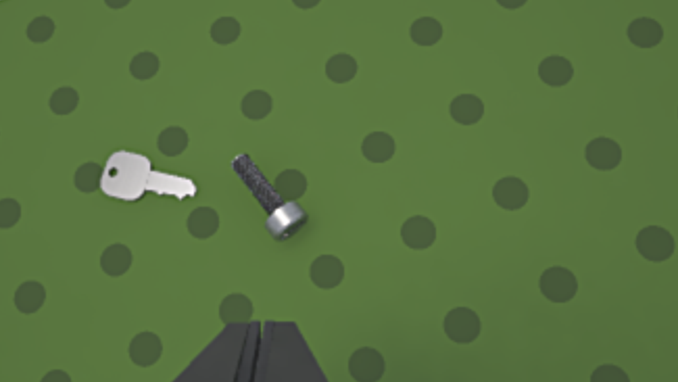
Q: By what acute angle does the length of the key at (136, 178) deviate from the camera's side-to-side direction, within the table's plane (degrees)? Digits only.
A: 15
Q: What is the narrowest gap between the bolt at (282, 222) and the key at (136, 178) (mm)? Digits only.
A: 17
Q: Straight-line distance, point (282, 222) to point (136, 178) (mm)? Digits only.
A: 65
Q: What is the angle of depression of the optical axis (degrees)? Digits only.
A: 73
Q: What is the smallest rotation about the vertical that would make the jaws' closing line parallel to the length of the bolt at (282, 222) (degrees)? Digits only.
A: 54
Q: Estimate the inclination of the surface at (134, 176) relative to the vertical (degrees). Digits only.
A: 90
